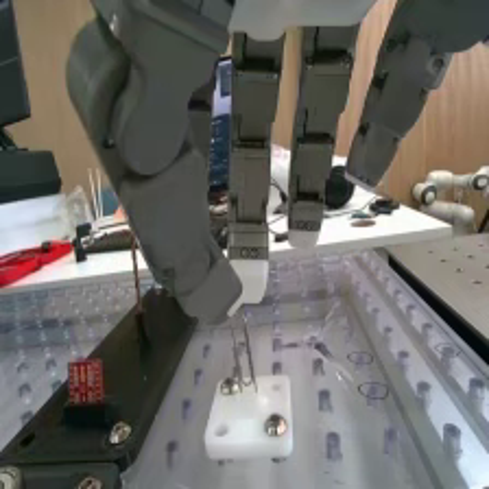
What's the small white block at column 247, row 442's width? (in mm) 39 millimeters
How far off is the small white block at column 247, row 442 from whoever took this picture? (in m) 0.131 meters
